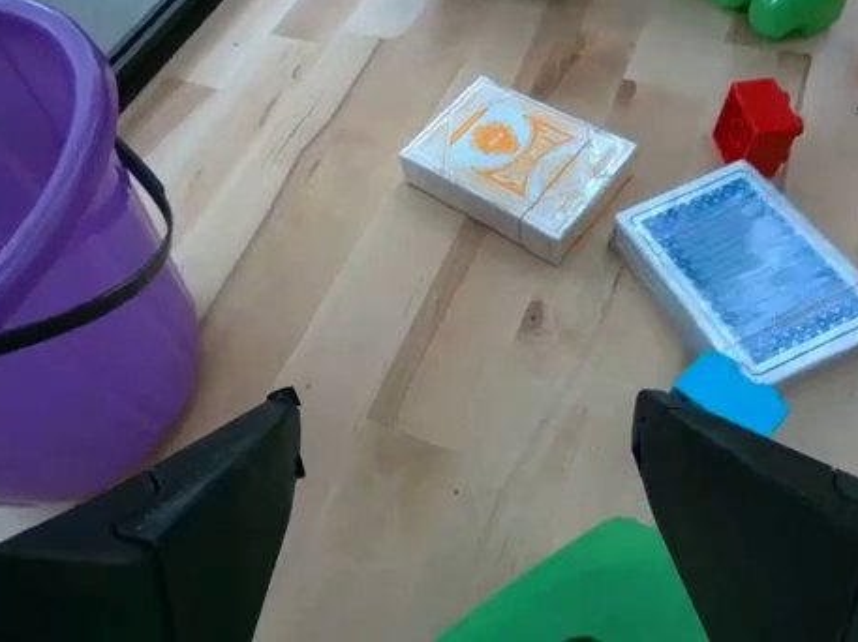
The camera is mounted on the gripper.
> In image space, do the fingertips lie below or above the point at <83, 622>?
above
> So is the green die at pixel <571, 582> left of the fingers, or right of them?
right
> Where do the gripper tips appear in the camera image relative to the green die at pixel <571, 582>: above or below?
above
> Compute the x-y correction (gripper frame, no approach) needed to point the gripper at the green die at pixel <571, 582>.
right 1.0 inches and down 2.0 inches
